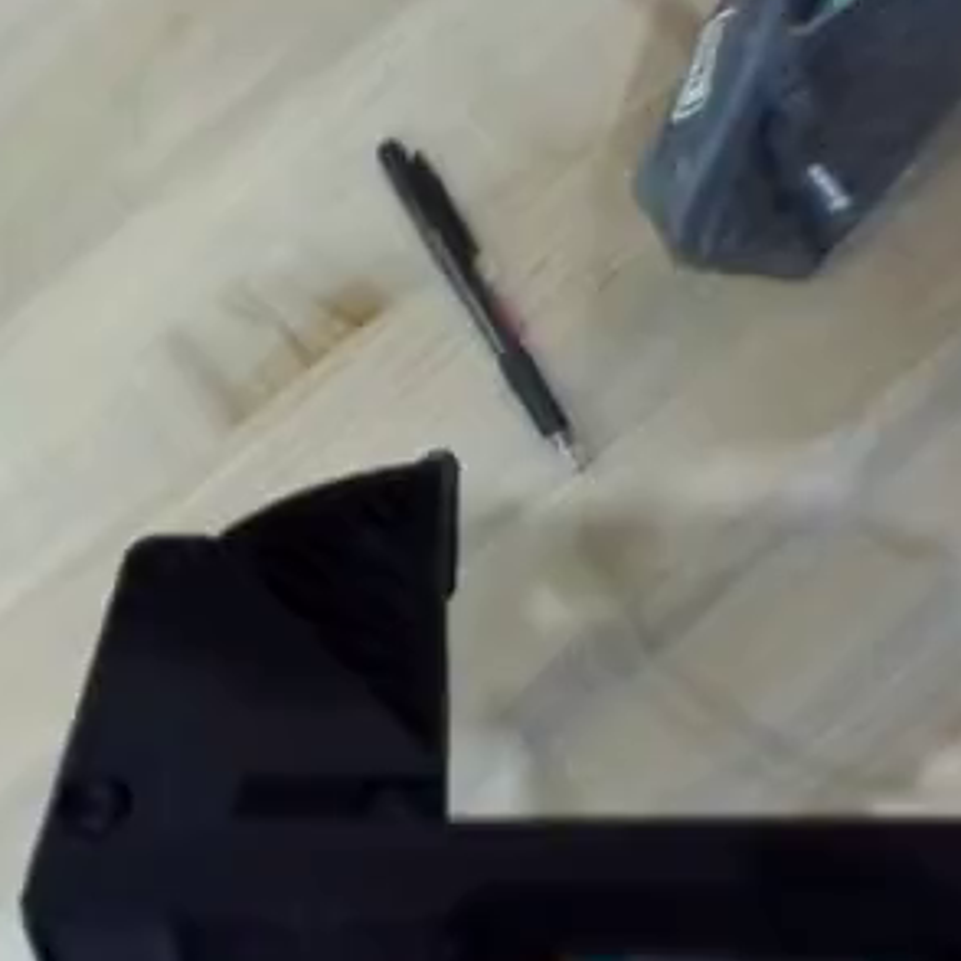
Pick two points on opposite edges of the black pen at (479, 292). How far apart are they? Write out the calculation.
Physical size: about 14.0 cm
Endpoints: (391, 141), (580, 466)
Size in pixels = sqrt((580 - 391)^2 + (466 - 141)^2) = 376 px
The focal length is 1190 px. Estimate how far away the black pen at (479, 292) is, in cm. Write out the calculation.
Distance = focal length * physical size / size in pixels = 1190 * 14.0 / 376 = 44.3 cm
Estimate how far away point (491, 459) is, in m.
0.428
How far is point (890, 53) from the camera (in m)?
0.365
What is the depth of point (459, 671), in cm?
41.7
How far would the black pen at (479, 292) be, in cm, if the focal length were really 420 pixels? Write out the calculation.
Distance = focal length * physical size / size in pixels = 420 * 14.0 / 376 = 15.6 cm
